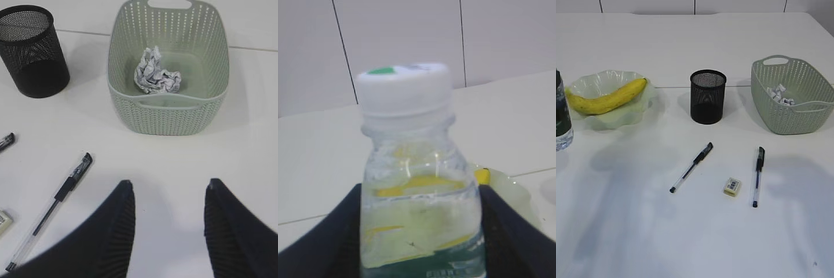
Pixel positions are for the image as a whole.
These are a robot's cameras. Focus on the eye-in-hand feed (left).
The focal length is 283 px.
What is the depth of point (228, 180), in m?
0.363
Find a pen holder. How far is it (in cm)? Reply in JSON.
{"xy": [28, 52], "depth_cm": 36.5}
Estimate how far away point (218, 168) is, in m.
0.372
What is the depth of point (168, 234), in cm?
32.1
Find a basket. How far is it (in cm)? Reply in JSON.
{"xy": [167, 111], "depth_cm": 33.2}
